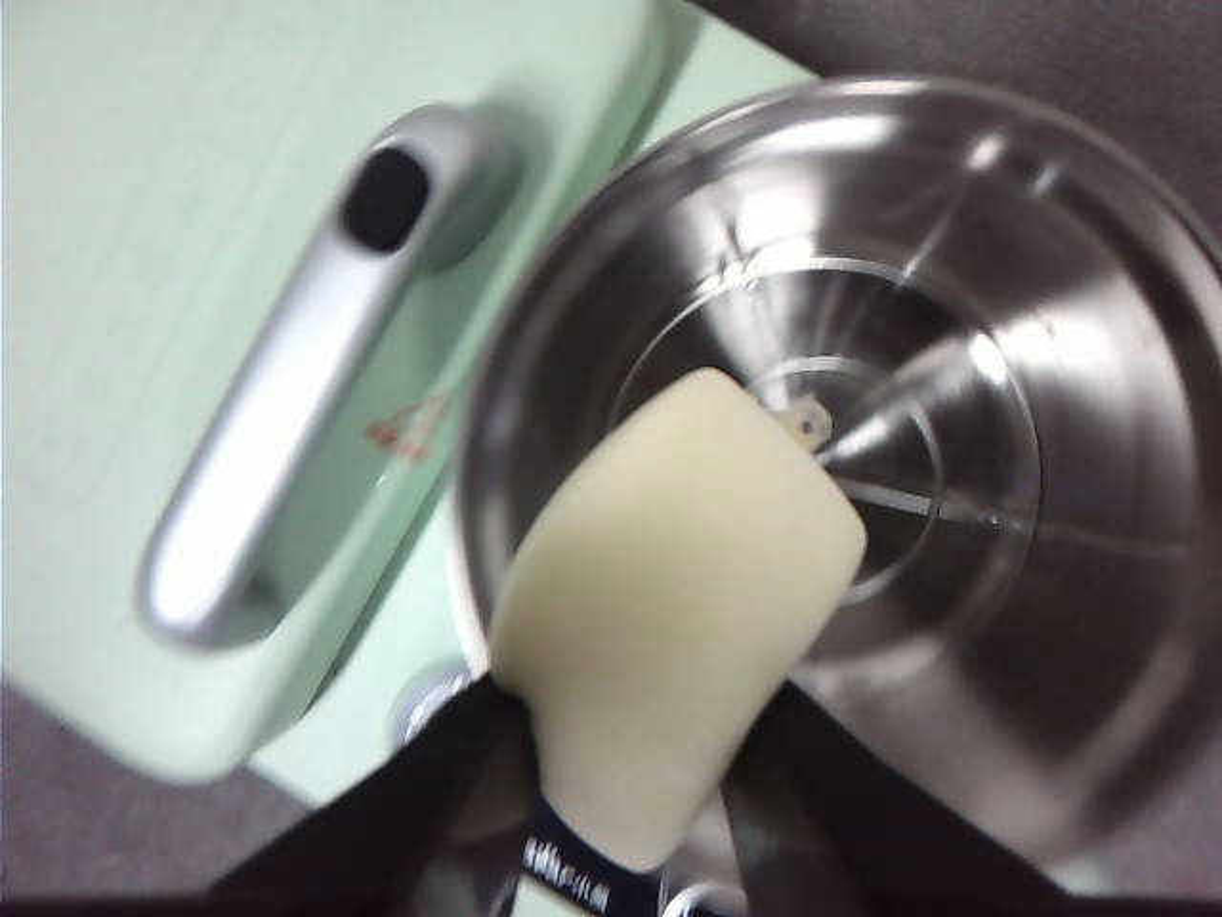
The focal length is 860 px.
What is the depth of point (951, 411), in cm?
20.7
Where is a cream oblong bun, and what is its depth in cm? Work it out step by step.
Position in the image: (690, 562)
Edges: (540, 782), (779, 424)
Size in pixels = √((779 - 540)² + (782 - 424)²) = 430 px
Real size ≈ 5.3 cm
Depth = focal length · real size / size in pixels = 860 · 5.3 / 430 = 10.6 cm
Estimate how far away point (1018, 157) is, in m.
0.163
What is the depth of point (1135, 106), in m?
0.279
